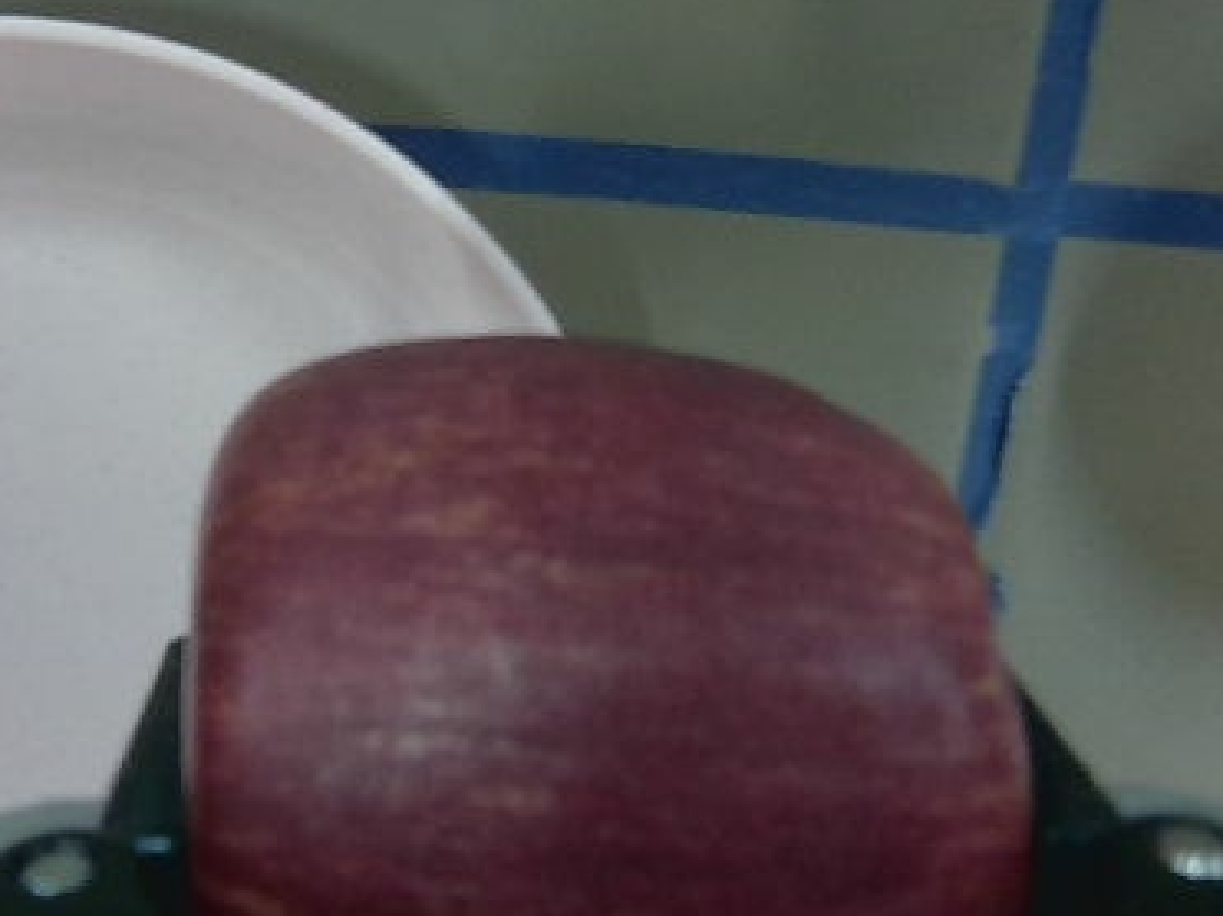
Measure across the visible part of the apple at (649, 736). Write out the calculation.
Real size: about 6.5 cm
Edges: (189, 736), (1023, 736)
Size in the image = 1023 - 189 = 834 px
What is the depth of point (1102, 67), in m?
0.267
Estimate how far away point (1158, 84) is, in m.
0.268
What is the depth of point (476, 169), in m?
0.260
